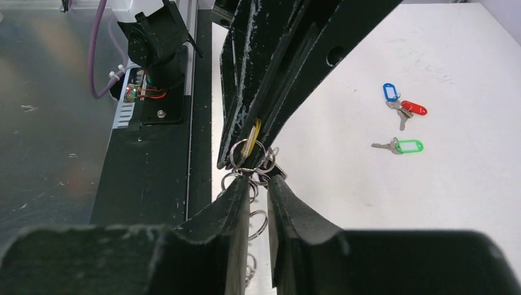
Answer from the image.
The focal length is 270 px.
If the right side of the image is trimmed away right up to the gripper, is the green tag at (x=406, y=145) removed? yes
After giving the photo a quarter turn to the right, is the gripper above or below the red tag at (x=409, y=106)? above
